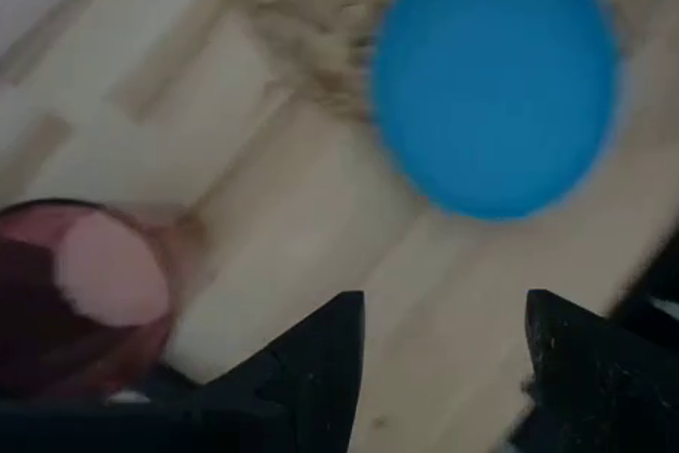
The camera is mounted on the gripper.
> Is the translucent red cup @ (65,298) on the gripper's right or left side?
left
> Please estimate how far the translucent red cup @ (65,298) lies ahead of the gripper tips along its pointing axis. No need to be exact.
0.21 m
